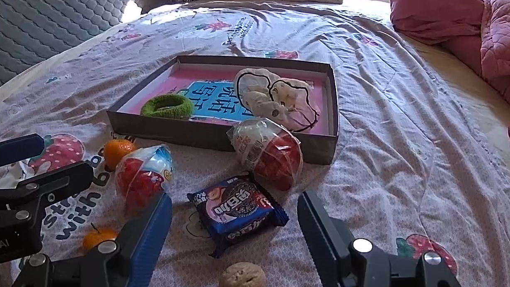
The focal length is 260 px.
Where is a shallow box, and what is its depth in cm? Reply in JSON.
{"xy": [223, 137], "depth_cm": 28.5}
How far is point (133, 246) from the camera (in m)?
0.076
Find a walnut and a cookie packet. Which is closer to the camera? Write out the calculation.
Walnut: at (242, 283), depth: about 15.1 cm
Cookie packet: at (237, 211), depth: about 19.8 cm
Compare the depths: 15.1 < 19.8
Answer: walnut
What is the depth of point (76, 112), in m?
0.395
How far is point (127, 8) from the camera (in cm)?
106.1
